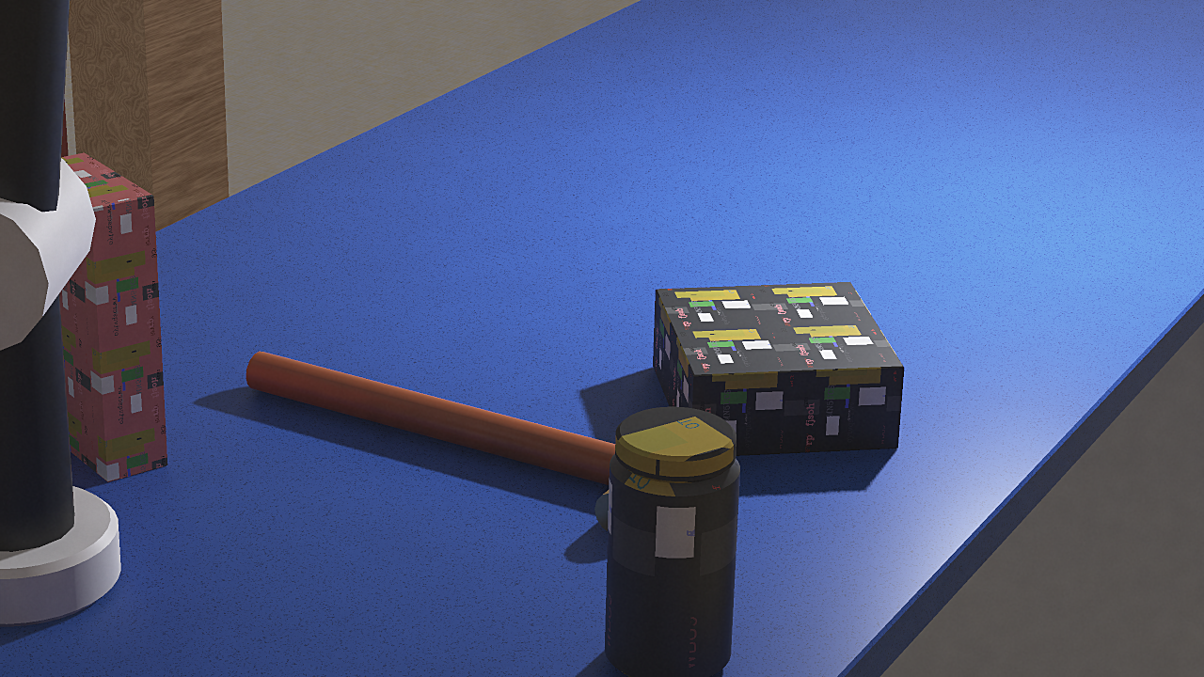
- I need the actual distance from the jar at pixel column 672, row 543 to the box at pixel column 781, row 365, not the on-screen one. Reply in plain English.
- The box at pixel column 781, row 365 lies at a distance from the jar at pixel column 672, row 543 of about 0.30m.
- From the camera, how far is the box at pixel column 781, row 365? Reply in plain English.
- The z-distance from the camera to the box at pixel column 781, row 365 is 1.54m.
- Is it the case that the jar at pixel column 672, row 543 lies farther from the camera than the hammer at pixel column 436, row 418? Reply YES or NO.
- NO
